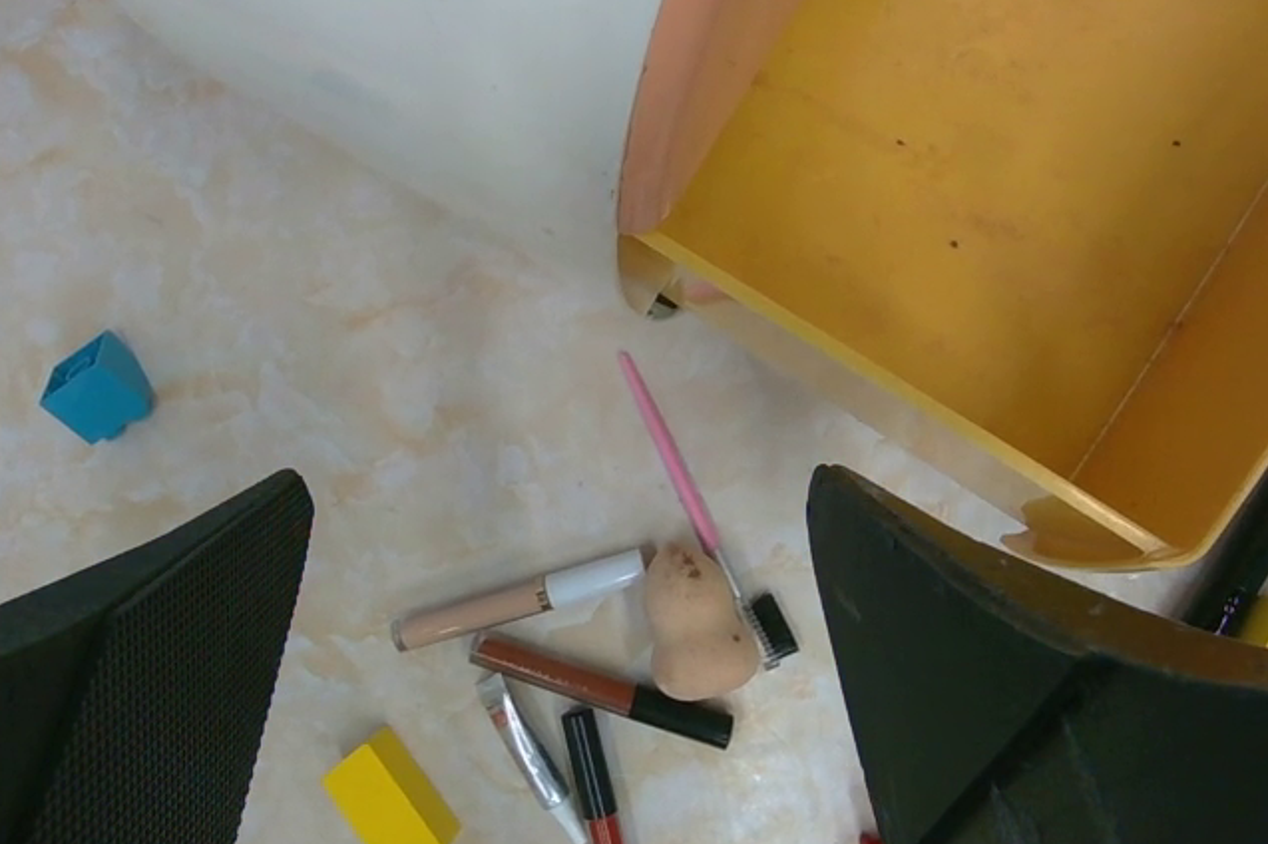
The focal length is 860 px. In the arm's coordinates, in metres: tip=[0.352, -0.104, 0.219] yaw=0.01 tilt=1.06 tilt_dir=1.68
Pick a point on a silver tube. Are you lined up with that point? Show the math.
Silver tube: at (516, 735)
Going straight down, the gripper lands at: (638, 513)
Gap right in the image: about -0.047 m
Gap up in the image: about -0.086 m
Image right, in the arm's axes = (cos(yaw), sin(yaw)) = (cos(0.01), sin(0.01)) = (1.000, 0.010)
Image up, in the arm's axes = (-sin(yaw), cos(yaw)) = (-0.010, 1.000)
Move = gap right * image right + gap up * image up = -0.047 * (1.000, 0.010) + (-0.086) * (-0.010, 1.000) = (-0.046, -0.086) m
Goal = tip + move = (0.352, -0.104) + (-0.046, -0.086) = (0.306, -0.190) m
Length of the move = sqrt((-0.046)^2 + (-0.086)^2) = 0.098 m
Lined up (within 0.02 m)? 0.098 >= 0.02, so no
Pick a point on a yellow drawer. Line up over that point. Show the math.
Yellow drawer: at (1004, 202)
Going straight down, the gripper lands at: (638, 513)
Gap right in the image: about 0.111 m
Gap up in the image: about 0.084 m
Image right, in the arm's axes = (cos(yaw), sin(yaw)) = (cos(0.01), sin(0.01)) = (1.000, 0.010)
Image up, in the arm's axes = (-sin(yaw), cos(yaw)) = (-0.010, 1.000)
Move = gap right * image right + gap up * image up = 0.111 * (1.000, 0.010) + 0.084 * (-0.010, 1.000) = (0.110, 0.085) m
Goal = tip + move = (0.352, -0.104) + (0.110, 0.085) = (0.462, -0.019) m
Length of the move = sqrt(0.110^2 + 0.085^2) = 0.139 m
Lined up to begin with (within 0.02 m)? 0.139 >= 0.02, so no
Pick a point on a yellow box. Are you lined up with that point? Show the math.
Yellow box: at (399, 815)
Going straight down, the gripper lands at: (638, 513)
Gap right in the image: about -0.089 m
Gap up in the image: about -0.113 m
Image right, in the arm's axes = (cos(yaw), sin(yaw)) = (cos(0.01), sin(0.01)) = (1.000, 0.010)
Image up, in the arm's axes = (-sin(yaw), cos(yaw)) = (-0.010, 1.000)
Move = gap right * image right + gap up * image up = -0.089 * (1.000, 0.010) + (-0.113) * (-0.010, 1.000) = (-0.088, -0.114) m
Goal = tip + move = (0.352, -0.104) + (-0.088, -0.114) = (0.264, -0.218) m
Length of the move = sqrt((-0.088)^2 + (-0.114)^2) = 0.144 m
Lined up (within 0.02 m)? 0.144 >= 0.02, so no
